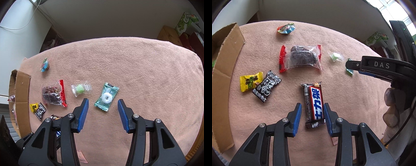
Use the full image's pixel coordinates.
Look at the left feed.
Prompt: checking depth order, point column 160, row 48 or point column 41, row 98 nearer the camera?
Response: Point column 160, row 48

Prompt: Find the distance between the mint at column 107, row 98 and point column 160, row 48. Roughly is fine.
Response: Around 6 inches

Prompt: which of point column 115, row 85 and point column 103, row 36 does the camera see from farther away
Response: Point column 103, row 36

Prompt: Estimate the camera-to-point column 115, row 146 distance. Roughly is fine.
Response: Around 5 inches

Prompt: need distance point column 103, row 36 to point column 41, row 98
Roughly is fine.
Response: Around 29 inches

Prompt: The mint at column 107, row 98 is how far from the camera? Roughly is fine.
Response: Around 5 inches

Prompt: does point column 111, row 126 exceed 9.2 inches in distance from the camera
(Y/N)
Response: N

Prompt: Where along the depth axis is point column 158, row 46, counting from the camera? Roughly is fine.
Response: Around 5 inches

